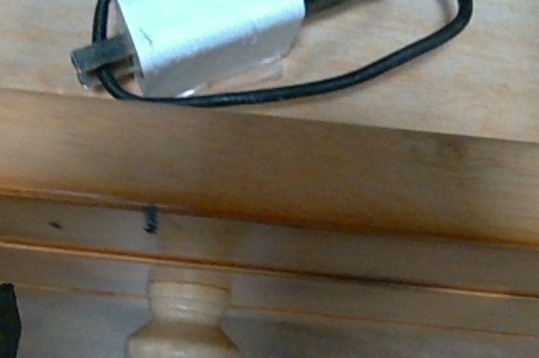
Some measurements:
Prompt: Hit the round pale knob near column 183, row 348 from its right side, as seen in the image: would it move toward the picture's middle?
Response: no

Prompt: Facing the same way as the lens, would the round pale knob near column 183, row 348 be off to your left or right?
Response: left

